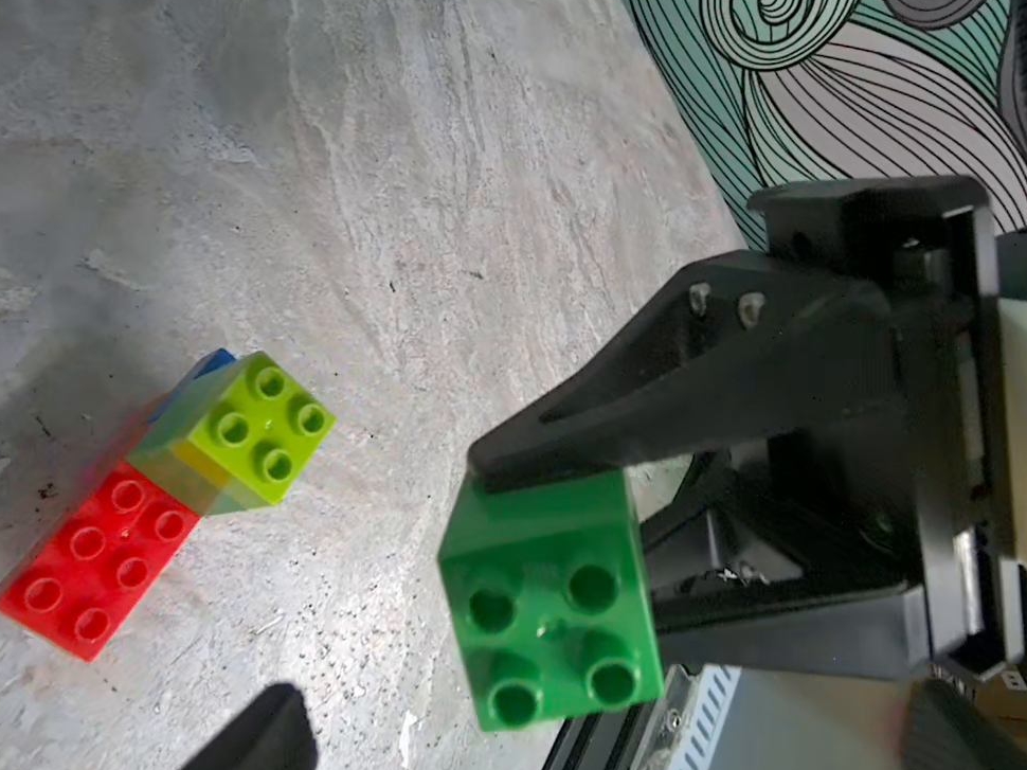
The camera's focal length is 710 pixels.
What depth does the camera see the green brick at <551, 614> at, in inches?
4.7 inches
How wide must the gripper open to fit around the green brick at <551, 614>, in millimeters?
33 millimeters
